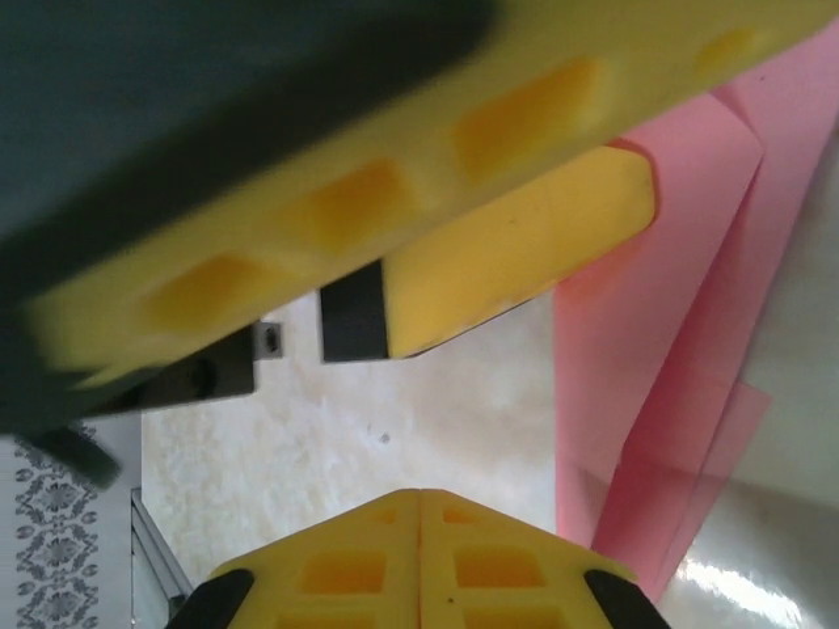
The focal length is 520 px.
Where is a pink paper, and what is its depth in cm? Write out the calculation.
Location: (619, 315)
Edges: (557, 451), (714, 99)
Size in pixels = sqrt((714 - 557)^2 + (451 - 99)^2) = 385 px
Actual size ≈ 8.2 cm
Depth = focal length * actual size / size in pixels = 520 * 8.2 / 385 = 11.1 cm
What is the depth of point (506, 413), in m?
0.138
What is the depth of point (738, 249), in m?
0.094
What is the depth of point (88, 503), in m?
0.545
